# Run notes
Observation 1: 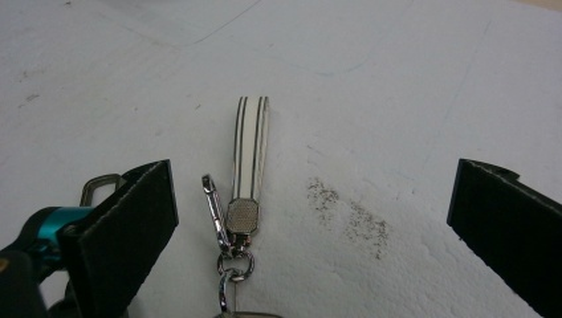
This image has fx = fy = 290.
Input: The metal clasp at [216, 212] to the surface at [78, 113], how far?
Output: Around 0.132 metres.
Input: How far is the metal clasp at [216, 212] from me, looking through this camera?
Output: Its depth is about 0.153 metres.
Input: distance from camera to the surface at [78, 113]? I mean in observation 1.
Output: Roughly 0.200 metres from the viewpoint.
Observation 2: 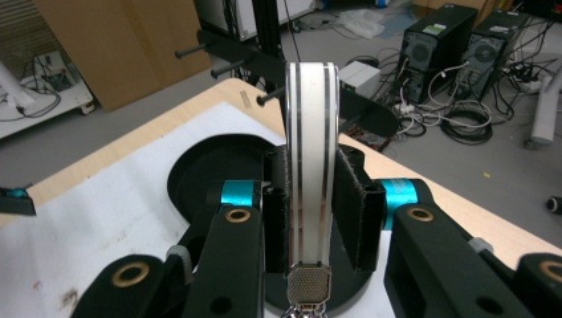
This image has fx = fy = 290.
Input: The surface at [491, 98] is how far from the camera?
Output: Roughly 1.450 metres.
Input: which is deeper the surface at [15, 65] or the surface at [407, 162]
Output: The surface at [15, 65] sits farther back.
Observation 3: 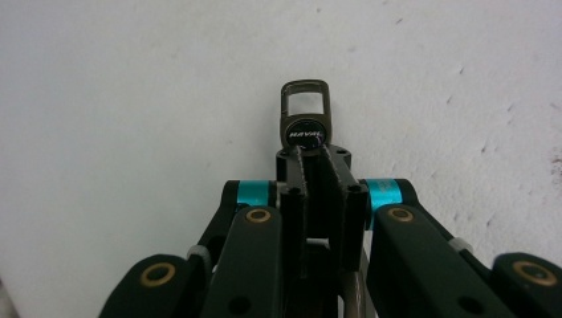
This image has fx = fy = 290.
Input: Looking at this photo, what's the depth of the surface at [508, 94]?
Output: I'd say 0.138 metres.
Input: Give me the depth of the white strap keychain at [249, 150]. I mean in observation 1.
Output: Depth: 0.164 metres.
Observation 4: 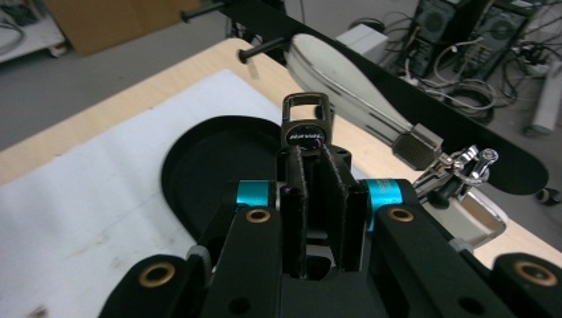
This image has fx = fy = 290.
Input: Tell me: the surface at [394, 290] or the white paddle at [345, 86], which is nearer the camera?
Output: The surface at [394, 290] is nearer.
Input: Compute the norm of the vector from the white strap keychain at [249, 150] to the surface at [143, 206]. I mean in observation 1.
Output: roughly 0.091 metres
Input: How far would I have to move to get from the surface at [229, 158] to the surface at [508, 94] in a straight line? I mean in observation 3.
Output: Roughly 0.137 metres in a straight line.
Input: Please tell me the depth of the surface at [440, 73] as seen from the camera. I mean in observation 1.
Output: About 0.216 metres.
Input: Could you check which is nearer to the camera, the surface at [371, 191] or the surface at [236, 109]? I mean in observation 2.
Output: Should be the surface at [371, 191].
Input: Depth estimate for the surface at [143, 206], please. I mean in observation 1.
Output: 0.076 metres, roughly.
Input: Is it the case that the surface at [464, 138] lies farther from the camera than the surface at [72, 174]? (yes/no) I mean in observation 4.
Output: no
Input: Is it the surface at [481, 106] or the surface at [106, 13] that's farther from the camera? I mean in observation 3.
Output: It's the surface at [106, 13].
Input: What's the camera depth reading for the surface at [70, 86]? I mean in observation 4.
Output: Close to 1.382 metres.
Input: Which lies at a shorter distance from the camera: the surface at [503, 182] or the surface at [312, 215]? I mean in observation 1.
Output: It's the surface at [503, 182].
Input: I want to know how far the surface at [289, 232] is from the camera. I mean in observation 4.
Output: The camera is 0.079 metres from the surface at [289, 232].
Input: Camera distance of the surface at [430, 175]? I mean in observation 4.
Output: Roughly 0.126 metres from the viewpoint.
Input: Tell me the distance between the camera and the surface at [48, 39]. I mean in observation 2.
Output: 2.166 metres.
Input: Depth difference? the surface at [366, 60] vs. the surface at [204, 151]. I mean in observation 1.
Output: 0.049 metres.
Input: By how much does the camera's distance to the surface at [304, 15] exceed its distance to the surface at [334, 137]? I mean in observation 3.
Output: Around 0.024 metres, I think.
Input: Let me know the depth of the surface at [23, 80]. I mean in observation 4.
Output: Roughly 1.417 metres.
